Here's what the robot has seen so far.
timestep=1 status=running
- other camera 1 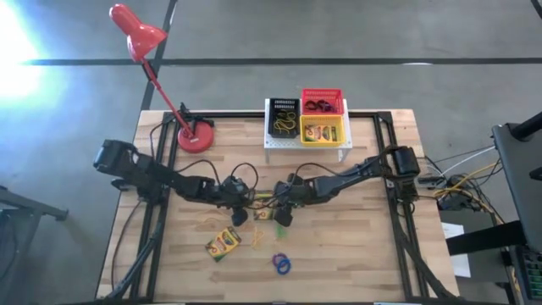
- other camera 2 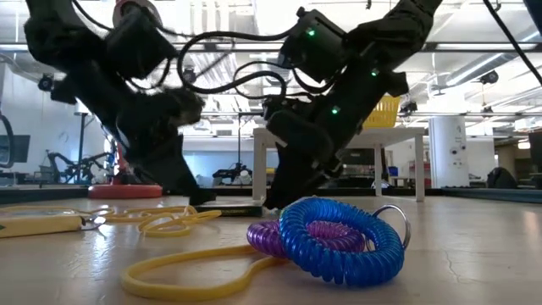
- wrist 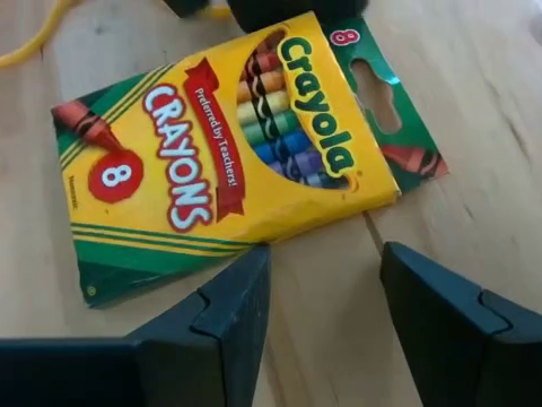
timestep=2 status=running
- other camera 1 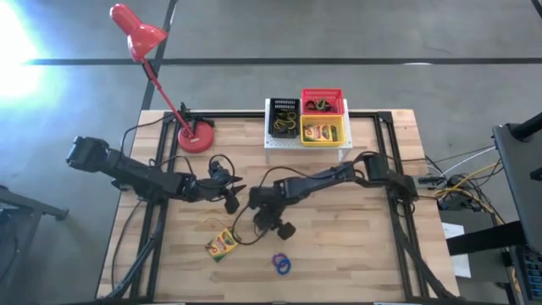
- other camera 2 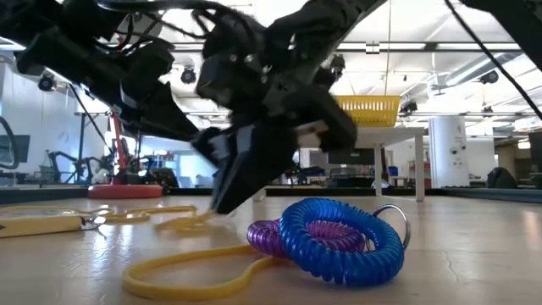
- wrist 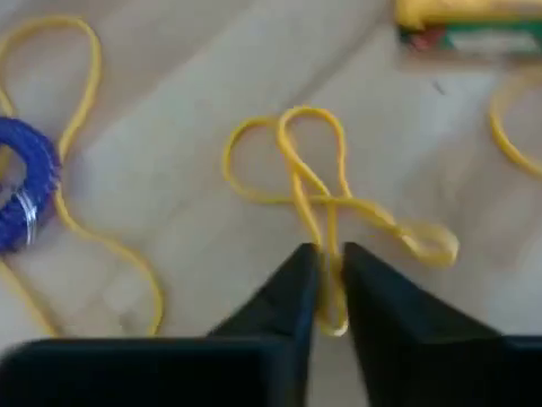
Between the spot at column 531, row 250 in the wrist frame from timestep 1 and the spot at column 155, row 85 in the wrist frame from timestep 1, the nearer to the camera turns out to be the spot at column 531, row 250 in the wrist frame from timestep 1.
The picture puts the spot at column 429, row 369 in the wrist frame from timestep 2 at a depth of 5.3 centimeters.
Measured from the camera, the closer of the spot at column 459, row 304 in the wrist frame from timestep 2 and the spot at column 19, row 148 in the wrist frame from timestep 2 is the spot at column 459, row 304 in the wrist frame from timestep 2.
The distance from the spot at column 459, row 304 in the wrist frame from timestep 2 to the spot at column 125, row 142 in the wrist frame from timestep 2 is 12.4 centimeters.
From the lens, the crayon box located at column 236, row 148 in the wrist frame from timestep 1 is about 10.2 centimeters away.
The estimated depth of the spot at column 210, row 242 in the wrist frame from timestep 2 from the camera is 12.1 centimeters.
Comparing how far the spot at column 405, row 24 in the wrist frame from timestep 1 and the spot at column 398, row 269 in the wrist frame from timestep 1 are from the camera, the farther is the spot at column 405, row 24 in the wrist frame from timestep 1.
